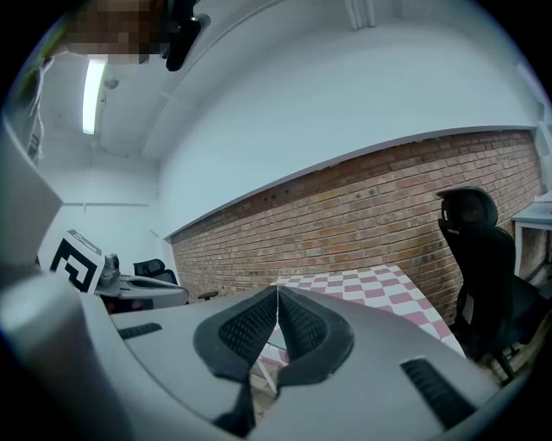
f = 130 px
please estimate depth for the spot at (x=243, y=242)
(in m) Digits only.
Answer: 1.162
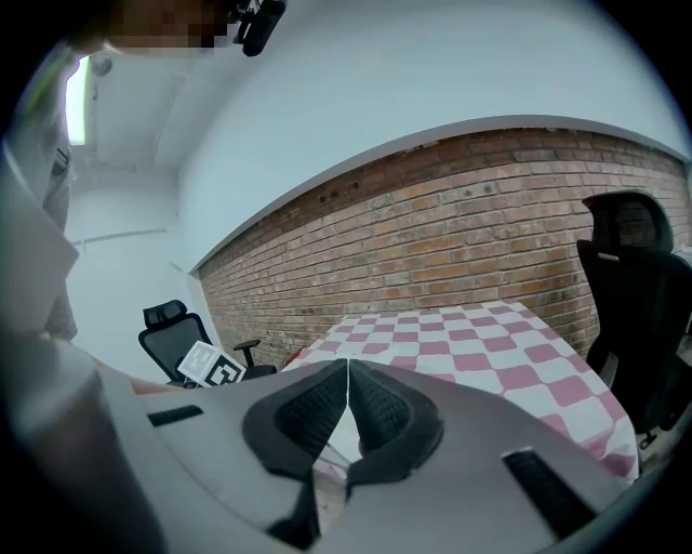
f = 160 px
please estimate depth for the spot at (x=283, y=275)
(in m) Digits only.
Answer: 1.029
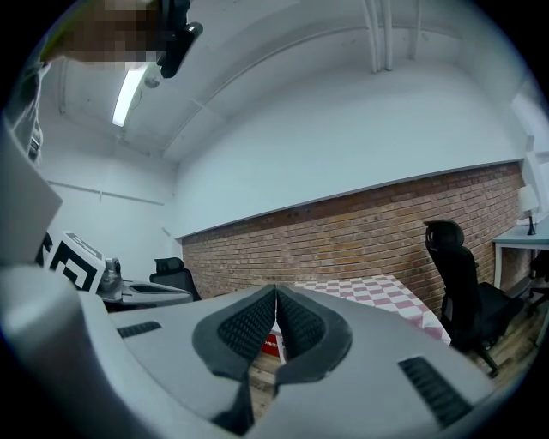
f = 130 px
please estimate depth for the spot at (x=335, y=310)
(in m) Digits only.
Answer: 0.062
